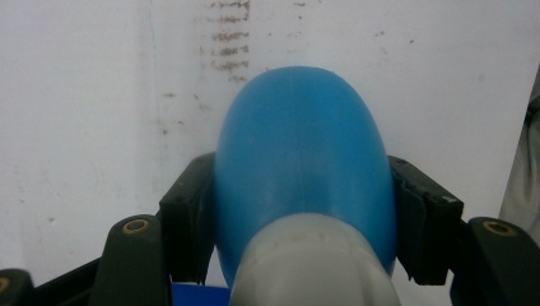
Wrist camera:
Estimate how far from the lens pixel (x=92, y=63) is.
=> 22.8 cm or so.
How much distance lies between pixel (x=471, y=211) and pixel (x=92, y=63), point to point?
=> Estimated: 34.7 cm.
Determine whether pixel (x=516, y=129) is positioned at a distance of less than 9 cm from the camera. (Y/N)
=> N
